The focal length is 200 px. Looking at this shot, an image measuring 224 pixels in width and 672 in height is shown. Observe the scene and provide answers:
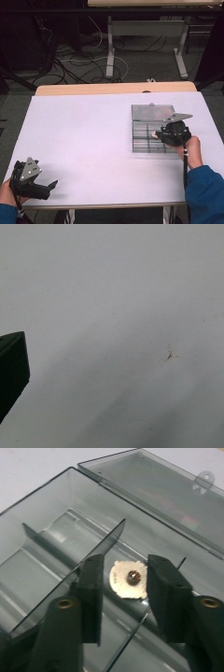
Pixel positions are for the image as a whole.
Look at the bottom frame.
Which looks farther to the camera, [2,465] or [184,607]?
[2,465]

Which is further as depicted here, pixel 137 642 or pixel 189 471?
pixel 189 471

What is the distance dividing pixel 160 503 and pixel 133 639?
0.149 m

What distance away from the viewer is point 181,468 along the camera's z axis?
0.256 meters

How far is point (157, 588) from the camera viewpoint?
0.282ft

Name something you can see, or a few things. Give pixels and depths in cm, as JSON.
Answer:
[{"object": "small pale round disc", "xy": [127, 578], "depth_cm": 16.9}, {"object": "thin dividers", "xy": [50, 547], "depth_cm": 18.1}, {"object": "lid", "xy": [199, 499], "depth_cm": 23.6}, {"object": "box", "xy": [4, 569], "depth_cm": 16.8}]

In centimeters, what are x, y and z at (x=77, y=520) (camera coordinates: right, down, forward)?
(-3.4, -4.0, 20.2)

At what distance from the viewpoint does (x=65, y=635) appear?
5.6 cm

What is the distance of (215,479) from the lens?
26.2cm

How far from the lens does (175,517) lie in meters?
0.218

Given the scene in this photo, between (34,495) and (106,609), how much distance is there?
0.347 ft

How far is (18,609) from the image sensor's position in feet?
0.505

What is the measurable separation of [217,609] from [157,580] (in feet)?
0.086

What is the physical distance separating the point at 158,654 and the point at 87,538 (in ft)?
0.376

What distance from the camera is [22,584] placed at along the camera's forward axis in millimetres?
163

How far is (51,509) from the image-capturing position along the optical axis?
0.604 feet

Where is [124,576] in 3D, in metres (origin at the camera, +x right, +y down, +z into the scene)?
(0.010, 0.014, 0.170)

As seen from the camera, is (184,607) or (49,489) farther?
(49,489)
